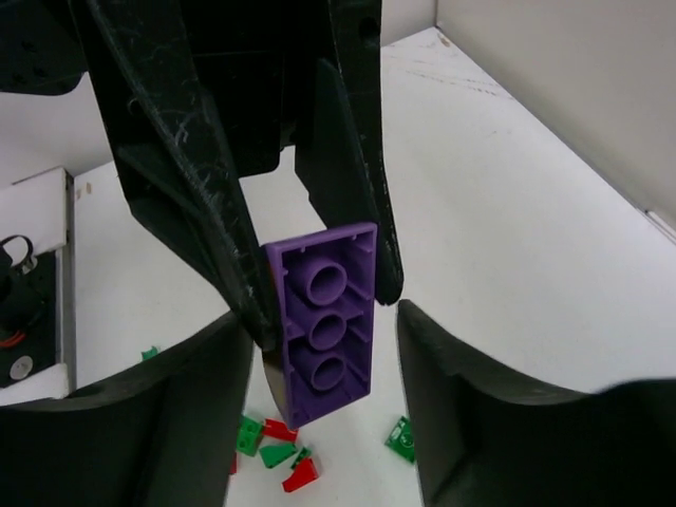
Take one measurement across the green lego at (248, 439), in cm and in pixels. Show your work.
Actual size ≈ 3.1 cm
Edge pixels: (245, 453), (253, 421)
Apparent size = √((253 - 245)² + (453 - 421)²) = 33 px
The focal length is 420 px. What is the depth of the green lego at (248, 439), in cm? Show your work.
Distance from the camera = focal length · actual size / apparent size = 420 · 3.1 / 33 = 39.5 cm
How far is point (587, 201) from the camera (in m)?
0.502
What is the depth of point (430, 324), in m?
0.116
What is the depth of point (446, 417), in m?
0.081
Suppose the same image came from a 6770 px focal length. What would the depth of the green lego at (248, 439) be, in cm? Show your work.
Distance from the camera = focal length · actual size / apparent size = 6770 · 3.1 / 33 = 636.0 cm
